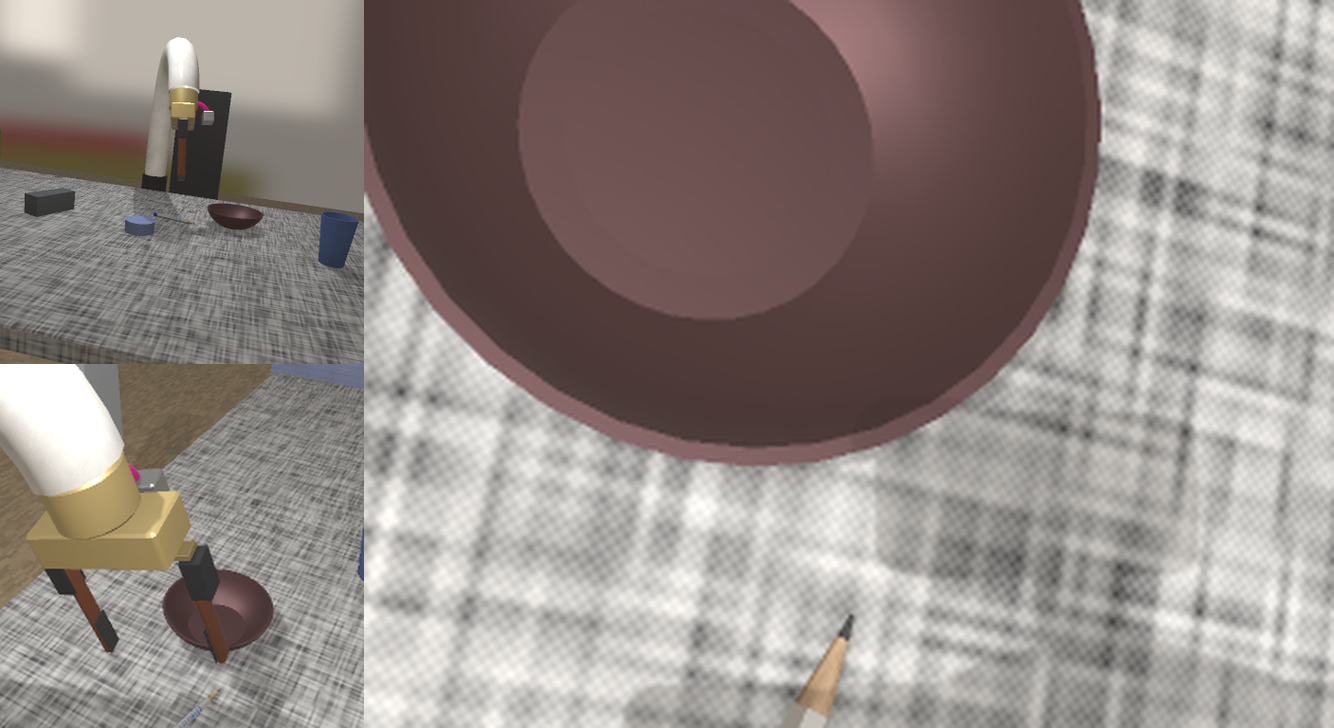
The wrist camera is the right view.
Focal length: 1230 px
### Between the bowl at (718, 81) and pixel (621, 409), which is at greater depth?
bowl at (718, 81)

### Give me the depth of pixel (1252, 545). Report lengths in cm. Leave out the unit.
27.1

### Compute the depth of pixel (1112, 477) in camera coordinates. Report lengths in cm. Leave out the unit.
26.2

### What's the z-distance of pixel (1063, 571) from the camera in cm? Leave out the unit.
25.4

### Tell me how far it is between pixel (1112, 477) and the bowl at (718, 81). Report lengths in cm. Leave out the unit.
11.4

### What's the as-the-crow-flies distance from pixel (1063, 571) to pixel (1252, 545) in cm? Leave out the unit.
4.5

